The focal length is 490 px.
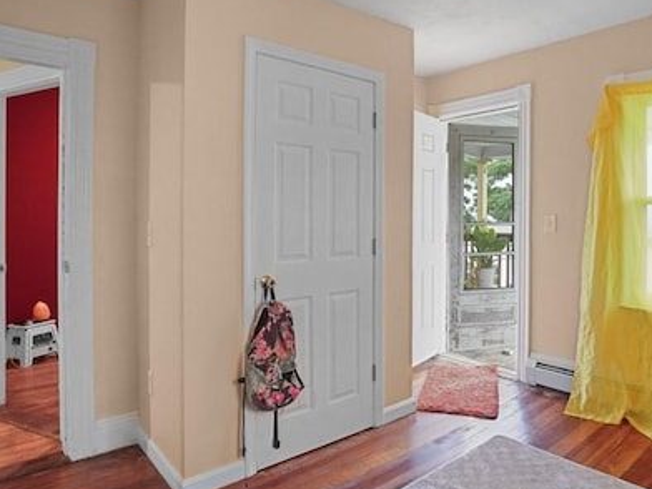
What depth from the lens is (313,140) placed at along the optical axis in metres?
2.68

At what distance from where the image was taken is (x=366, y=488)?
2.35m

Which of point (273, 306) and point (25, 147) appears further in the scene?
point (25, 147)

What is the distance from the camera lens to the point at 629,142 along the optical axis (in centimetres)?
292

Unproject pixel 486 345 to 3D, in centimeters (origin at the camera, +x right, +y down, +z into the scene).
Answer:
(158, 98, 473)

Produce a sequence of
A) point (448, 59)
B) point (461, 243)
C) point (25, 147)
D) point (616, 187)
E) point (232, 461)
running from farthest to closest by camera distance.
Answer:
point (461, 243), point (25, 147), point (448, 59), point (616, 187), point (232, 461)

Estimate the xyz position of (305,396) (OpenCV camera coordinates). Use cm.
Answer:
(-10, 82, 272)

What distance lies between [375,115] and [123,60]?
4.68 feet

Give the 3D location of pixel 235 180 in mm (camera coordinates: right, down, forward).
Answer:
(-427, -311, 2433)

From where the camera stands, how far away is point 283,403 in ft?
8.02

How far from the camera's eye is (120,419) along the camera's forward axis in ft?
9.41

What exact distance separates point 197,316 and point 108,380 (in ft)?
2.84

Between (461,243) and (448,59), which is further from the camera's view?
(461,243)

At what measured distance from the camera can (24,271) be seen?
4.48 meters

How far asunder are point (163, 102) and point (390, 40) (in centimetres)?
141

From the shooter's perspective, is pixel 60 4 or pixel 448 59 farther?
pixel 448 59

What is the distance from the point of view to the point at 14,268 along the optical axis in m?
4.44

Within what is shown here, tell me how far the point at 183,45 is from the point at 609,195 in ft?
8.49

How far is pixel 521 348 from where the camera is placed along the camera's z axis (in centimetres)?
365

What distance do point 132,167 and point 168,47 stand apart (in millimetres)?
733

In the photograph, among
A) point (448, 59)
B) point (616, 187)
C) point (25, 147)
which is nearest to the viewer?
point (616, 187)

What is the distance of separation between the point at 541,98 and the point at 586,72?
0.35 metres

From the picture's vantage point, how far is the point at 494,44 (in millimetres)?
3394
